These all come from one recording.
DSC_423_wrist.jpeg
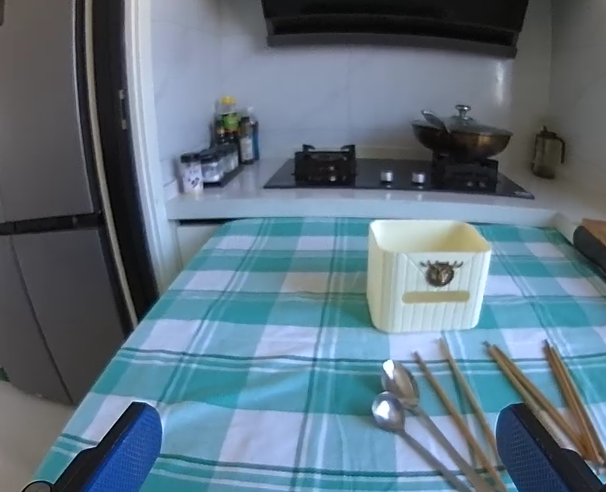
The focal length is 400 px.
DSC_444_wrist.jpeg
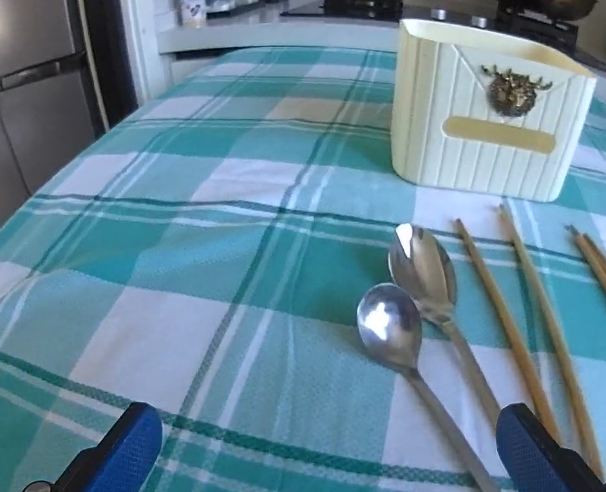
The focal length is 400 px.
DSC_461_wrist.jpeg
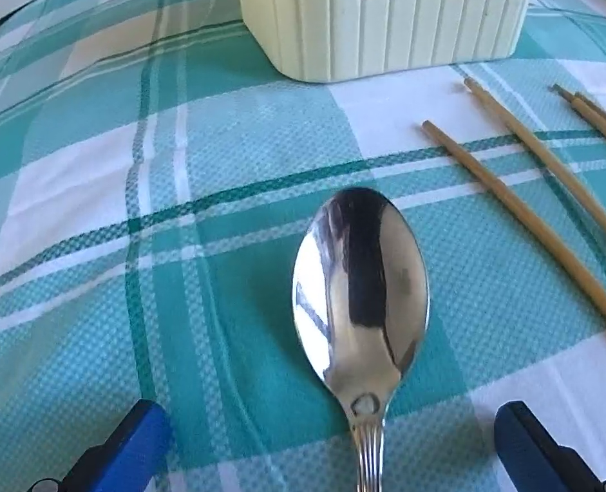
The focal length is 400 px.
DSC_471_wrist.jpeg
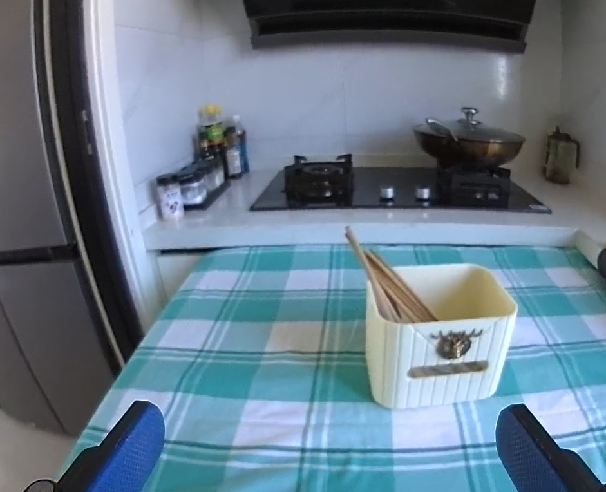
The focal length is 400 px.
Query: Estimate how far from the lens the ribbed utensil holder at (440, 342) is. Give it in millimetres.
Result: 387 mm
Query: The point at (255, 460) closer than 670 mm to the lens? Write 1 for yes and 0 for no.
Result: 1
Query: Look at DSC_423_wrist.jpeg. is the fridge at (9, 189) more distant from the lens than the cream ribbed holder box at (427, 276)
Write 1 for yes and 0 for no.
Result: 1
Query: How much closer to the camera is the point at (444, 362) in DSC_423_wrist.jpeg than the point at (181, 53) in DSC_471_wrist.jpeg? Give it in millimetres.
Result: 620 mm
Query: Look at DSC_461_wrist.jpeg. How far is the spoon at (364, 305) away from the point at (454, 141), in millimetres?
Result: 93 mm
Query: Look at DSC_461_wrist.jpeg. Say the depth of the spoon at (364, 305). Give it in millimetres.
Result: 112 mm
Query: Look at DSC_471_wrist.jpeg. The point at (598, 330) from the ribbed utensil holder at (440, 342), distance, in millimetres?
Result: 365 mm
